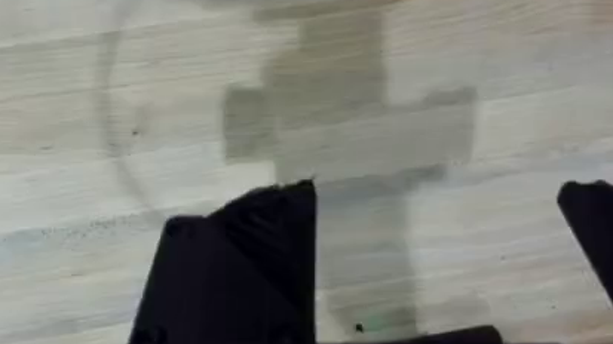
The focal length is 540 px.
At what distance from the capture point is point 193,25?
0.40 m

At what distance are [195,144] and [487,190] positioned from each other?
23.8 centimetres

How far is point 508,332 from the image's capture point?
1.557ft

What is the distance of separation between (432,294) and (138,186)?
0.846ft

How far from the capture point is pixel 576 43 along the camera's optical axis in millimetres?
414

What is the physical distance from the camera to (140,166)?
0.42 m

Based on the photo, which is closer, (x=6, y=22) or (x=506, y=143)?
(x=6, y=22)

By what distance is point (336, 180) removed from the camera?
0.43 metres

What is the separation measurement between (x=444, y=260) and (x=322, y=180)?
0.411 ft

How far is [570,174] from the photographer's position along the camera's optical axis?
0.44 meters

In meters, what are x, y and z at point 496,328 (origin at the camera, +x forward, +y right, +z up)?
(0.473, 0.166, -0.136)

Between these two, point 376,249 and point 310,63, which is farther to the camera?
point 376,249

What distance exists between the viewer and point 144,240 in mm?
434

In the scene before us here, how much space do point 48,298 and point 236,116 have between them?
213mm

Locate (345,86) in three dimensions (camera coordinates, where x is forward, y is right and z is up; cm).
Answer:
(41.2, 3.0, 6.6)

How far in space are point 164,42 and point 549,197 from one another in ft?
1.09

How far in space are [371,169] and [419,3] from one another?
0.13 metres

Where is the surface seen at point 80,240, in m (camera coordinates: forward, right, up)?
(0.431, -0.177, -0.054)

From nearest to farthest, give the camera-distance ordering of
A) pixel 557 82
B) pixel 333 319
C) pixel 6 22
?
pixel 6 22 → pixel 557 82 → pixel 333 319

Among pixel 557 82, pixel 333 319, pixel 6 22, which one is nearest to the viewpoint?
pixel 6 22

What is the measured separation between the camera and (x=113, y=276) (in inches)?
17.30

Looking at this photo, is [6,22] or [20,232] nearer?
[6,22]

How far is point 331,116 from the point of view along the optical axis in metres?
0.42
